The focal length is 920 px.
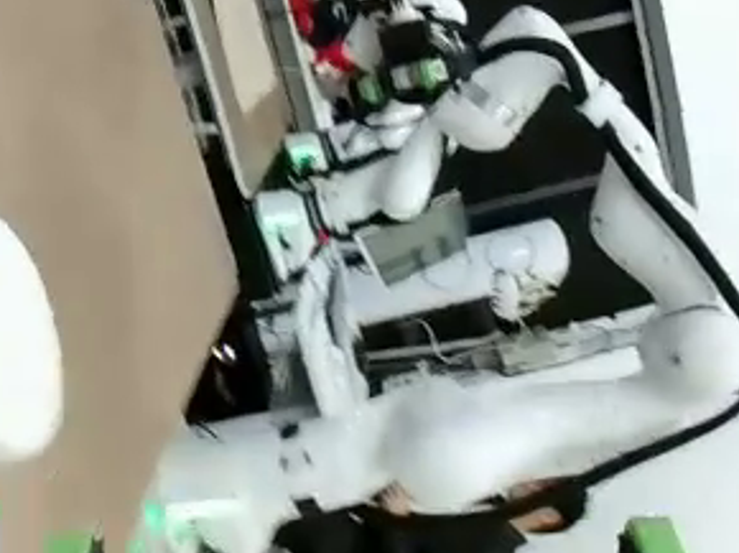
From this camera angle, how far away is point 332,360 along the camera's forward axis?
8.142 feet

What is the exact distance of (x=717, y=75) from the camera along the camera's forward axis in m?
4.613

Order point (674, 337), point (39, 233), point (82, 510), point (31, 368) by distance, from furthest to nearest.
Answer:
point (674, 337) > point (39, 233) > point (82, 510) > point (31, 368)

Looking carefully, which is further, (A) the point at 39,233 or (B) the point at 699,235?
(B) the point at 699,235

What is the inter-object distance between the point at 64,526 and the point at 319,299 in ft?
6.490

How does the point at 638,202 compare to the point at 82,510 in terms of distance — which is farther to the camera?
the point at 638,202

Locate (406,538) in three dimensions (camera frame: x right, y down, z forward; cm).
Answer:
(10.7, 76.1, 260.3)

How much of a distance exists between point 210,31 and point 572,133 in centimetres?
337.3

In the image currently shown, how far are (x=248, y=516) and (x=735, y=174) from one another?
4.439m

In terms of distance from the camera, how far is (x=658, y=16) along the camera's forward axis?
4.536 m

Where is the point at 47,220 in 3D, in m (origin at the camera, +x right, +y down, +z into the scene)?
(-0.230, -0.040, 0.631)

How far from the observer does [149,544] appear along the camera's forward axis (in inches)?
39.23

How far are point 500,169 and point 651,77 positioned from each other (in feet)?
3.205

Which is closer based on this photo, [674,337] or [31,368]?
[31,368]

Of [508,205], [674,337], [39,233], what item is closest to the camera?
[39,233]

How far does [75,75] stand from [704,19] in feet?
14.472

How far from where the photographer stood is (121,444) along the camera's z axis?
2.174ft

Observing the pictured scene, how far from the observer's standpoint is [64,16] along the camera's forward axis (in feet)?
2.510

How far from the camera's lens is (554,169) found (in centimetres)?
508.0

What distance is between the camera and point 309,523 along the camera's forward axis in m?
2.626

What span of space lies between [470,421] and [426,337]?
448.4 cm

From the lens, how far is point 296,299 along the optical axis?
7.356 feet

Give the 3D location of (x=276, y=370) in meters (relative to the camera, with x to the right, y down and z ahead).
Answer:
(-0.320, 0.324, 3.152)
